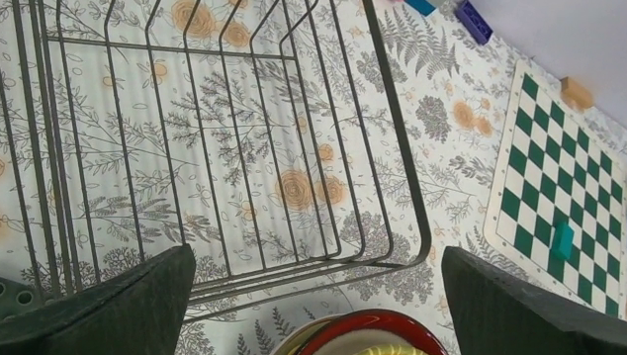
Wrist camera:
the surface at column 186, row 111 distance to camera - 0.369 metres
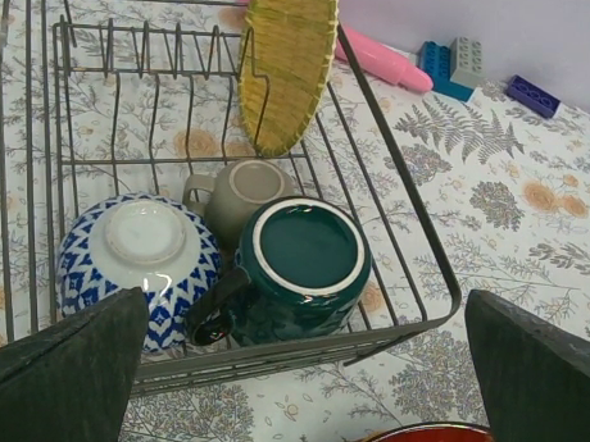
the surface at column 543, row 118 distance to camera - 0.657 metres
